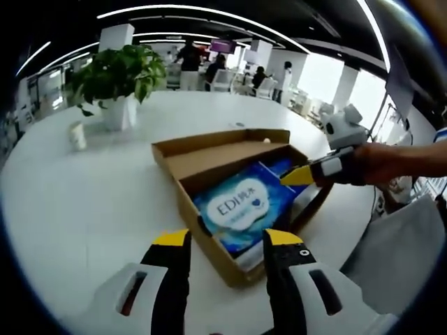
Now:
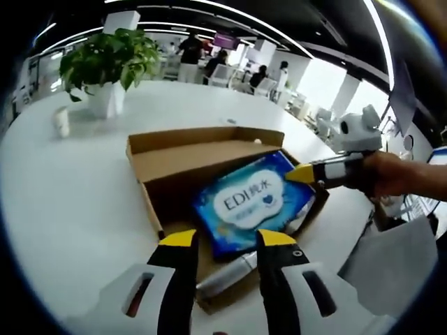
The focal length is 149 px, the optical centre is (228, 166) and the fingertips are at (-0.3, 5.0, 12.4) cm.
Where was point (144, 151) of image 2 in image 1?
[171, 155]
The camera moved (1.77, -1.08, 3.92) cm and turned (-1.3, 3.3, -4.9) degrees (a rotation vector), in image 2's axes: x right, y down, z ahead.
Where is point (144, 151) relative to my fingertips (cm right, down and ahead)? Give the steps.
In image 1: (171, 155)
Lens distortion: too large to triangulate
Depth ≈ 27.0 cm
Right of the camera ≈ -17.5 cm
Down from the camera ≈ -3.3 cm
Offset = (right, down, depth) − fingertips = (-17.5, -3.3, 27.0) − (-0.3, 5.0, 12.4) = (-17.2, -8.3, 14.6) cm
Would closing now pinch that exact spot? no
